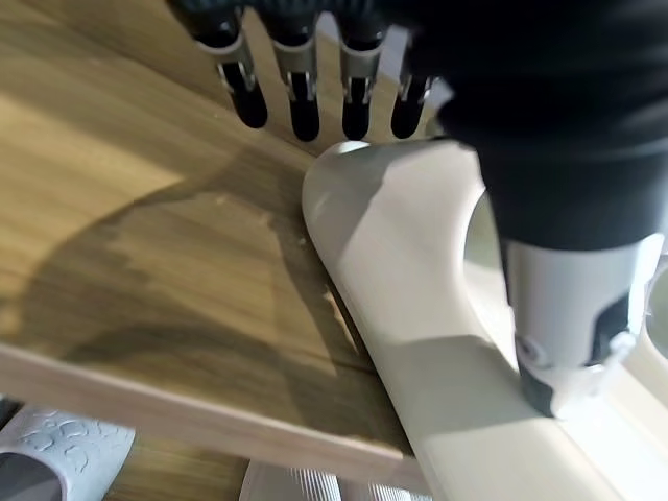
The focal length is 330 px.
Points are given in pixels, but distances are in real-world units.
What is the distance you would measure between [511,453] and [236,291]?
0.103 meters

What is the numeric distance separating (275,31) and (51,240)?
0.097 m

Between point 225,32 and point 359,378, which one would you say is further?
point 359,378

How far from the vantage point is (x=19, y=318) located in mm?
85

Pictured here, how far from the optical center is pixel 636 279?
0.062 m

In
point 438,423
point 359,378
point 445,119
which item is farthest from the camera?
point 359,378

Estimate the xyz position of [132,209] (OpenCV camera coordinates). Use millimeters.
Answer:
(-81, -24, 128)

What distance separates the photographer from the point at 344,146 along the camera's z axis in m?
0.169

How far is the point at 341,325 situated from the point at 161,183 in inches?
4.00

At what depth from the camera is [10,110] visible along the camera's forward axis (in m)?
0.127

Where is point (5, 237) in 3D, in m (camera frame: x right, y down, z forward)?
(-0.099, -0.010, 0.096)

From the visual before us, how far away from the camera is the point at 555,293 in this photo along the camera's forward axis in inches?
2.63

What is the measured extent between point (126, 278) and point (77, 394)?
0.120ft

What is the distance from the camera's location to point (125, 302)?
0.103m

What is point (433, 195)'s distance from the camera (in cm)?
12.5

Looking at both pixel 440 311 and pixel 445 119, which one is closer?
pixel 445 119

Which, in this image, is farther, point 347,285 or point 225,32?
point 347,285

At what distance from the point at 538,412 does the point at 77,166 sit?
17.8 cm

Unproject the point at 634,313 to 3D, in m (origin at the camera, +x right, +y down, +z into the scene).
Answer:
(0.061, 0.009, 0.067)

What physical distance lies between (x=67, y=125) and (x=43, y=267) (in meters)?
0.078

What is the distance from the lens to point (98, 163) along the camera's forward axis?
0.133m

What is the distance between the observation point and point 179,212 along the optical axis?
13.9cm

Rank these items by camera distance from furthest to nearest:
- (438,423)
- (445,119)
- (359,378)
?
1. (359,378)
2. (438,423)
3. (445,119)
